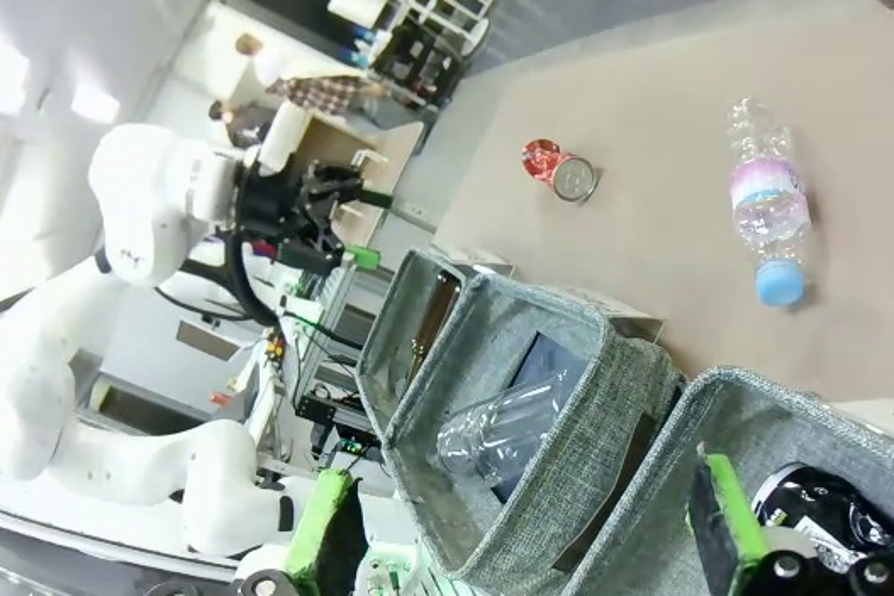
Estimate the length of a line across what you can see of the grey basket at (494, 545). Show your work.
Real size ≈ 22.7 cm
Edges: (441, 568), (591, 306)
Apparent size = √((591 − 441)² + (568 − 306)²) = 302 px
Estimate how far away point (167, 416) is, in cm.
509.7
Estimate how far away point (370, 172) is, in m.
2.32
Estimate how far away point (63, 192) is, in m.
3.44
